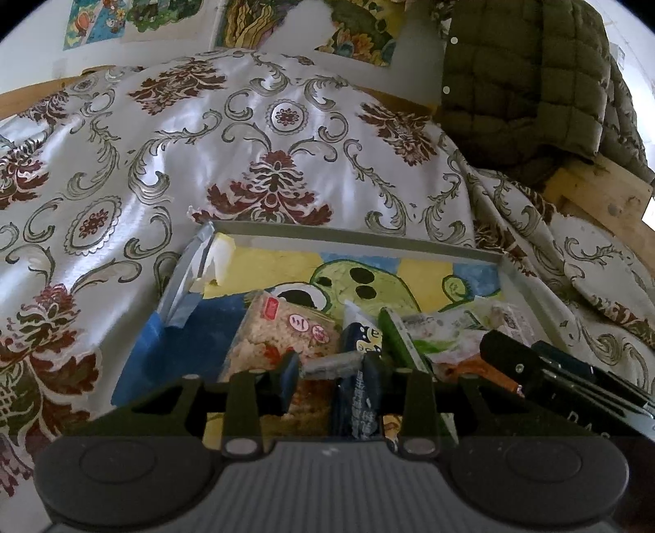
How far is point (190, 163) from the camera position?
1.037 ft

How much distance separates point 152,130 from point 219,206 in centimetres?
15.1

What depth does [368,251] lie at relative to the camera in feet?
1.074

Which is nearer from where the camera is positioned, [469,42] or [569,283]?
[569,283]

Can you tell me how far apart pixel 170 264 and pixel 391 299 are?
0.215 metres

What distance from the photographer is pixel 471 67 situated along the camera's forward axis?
1.674 feet

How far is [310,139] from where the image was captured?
0.401 metres

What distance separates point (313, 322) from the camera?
0.216 m

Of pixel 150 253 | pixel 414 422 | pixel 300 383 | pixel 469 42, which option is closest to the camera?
pixel 414 422

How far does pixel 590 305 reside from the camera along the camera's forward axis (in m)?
0.302

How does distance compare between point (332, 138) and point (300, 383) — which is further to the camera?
point (332, 138)

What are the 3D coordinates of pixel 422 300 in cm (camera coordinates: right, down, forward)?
(9.2, 1.6, 30.0)

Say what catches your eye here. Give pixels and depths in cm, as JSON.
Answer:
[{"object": "thin gray snack bar", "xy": [332, 366], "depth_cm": 15.6}, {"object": "gray tray", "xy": [360, 240], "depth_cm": 32.2}, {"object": "flowery blanket", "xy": [262, 135], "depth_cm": 37.2}]

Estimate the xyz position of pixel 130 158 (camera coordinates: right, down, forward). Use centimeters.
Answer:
(-23.9, -15.0, 28.1)

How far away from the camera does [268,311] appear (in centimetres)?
19.8

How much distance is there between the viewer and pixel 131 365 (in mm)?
149

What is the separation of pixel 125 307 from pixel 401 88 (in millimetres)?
972

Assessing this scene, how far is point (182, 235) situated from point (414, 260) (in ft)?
0.841
